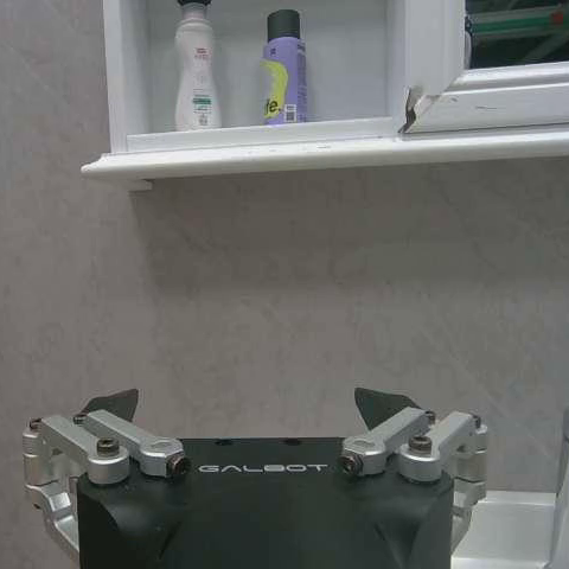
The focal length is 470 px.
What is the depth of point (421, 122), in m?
0.405
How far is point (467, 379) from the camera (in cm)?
52.4
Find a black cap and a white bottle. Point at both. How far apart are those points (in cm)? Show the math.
Black cap: pixel (283, 23), depth ≈ 47.0 cm
White bottle: pixel (196, 113), depth ≈ 49.1 cm
Difference across the image ≈ 12.4 cm
Depth difference = 49.1 - 47.0 = 2.1 cm
Total distance = sqrt(difference across the image^2 + depth difference^2) = sqrt(12.4^2 + 2.1^2) = 12.6 cm
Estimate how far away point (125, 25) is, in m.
0.456
